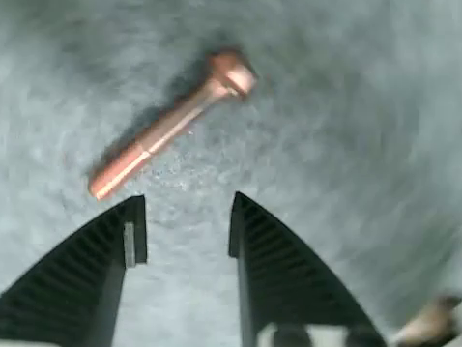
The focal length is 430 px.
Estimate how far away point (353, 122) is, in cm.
16.8
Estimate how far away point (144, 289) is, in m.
0.20
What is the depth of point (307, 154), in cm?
17.3
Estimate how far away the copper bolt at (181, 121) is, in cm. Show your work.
Actual size ≈ 7.1 cm
Opposite edges: (111, 193), (244, 59)
Size in pixels = √((244 - 111)² + (193 - 59)²) = 189 px
Distance = focal length × actual size / size in pixels = 430 × 7.1 / 189 = 16.2 cm
